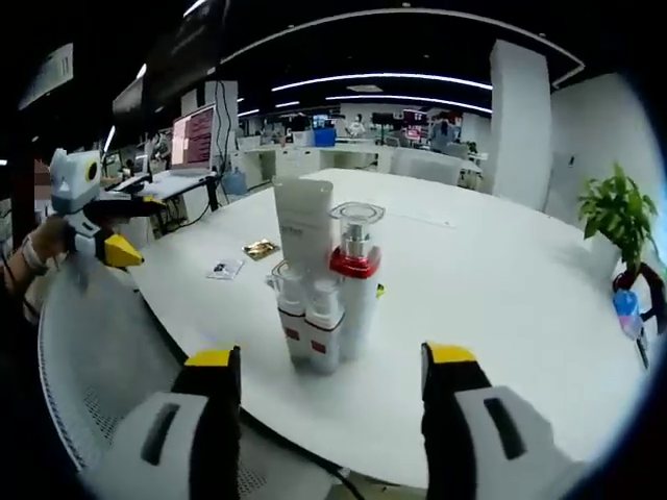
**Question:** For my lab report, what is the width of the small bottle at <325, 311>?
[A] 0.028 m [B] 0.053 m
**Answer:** [A] 0.028 m

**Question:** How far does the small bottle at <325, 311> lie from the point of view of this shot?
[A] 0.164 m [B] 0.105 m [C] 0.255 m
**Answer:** [A] 0.164 m

